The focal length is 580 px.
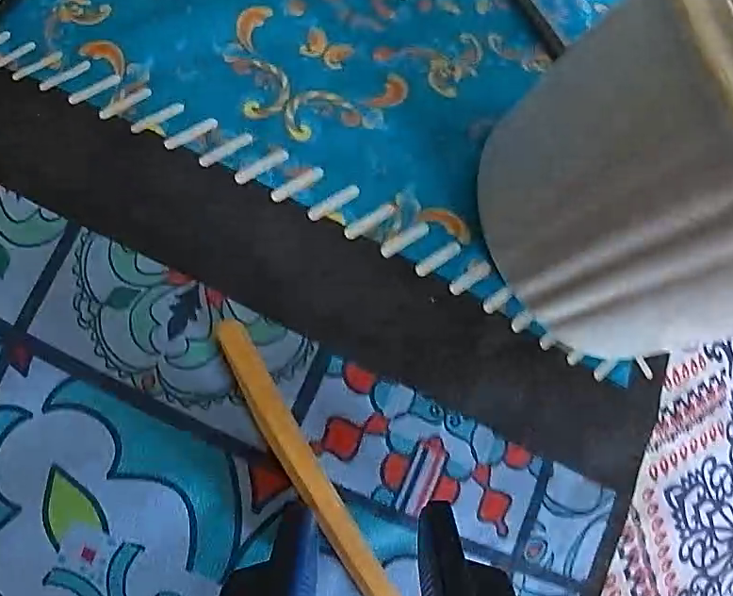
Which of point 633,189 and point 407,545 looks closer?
point 633,189

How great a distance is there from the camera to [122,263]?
12.7 cm

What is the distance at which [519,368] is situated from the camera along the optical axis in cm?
15.1

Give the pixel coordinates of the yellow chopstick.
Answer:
[319, 494]

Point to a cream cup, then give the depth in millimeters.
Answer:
(682, 164), 87 millimeters

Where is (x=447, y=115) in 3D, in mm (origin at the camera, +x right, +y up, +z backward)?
(24, 54, -165)

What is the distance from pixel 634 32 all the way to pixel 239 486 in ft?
0.41

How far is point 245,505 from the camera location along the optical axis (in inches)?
4.78

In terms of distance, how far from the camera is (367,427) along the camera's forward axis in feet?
0.44

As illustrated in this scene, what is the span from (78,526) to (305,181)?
99 millimetres

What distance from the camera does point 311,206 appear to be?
5.69 inches

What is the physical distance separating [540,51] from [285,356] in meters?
0.14

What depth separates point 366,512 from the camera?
0.423ft

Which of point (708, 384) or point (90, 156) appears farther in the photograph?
point (708, 384)

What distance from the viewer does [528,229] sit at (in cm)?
13.7

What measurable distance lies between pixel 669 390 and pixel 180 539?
151 mm

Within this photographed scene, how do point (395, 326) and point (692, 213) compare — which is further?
point (395, 326)

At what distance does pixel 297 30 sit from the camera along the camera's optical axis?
0.16m

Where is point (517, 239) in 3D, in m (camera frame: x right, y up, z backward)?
(0.038, 0.015, -0.142)
